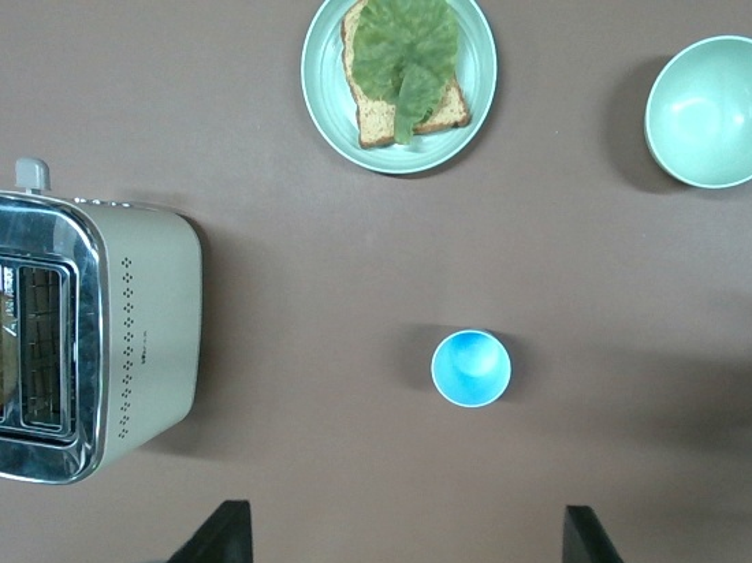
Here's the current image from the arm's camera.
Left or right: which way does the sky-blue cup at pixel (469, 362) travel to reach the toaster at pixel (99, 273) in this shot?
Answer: Left.
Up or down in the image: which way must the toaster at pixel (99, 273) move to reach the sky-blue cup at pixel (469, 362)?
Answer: Down.
